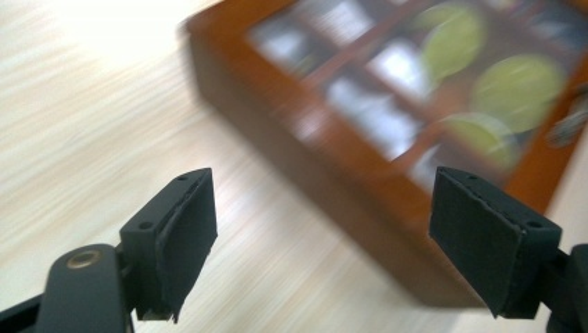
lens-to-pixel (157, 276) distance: 6.4 cm
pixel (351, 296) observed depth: 17.0 cm
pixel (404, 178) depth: 14.2 cm
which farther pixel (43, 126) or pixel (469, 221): Pixel (43, 126)
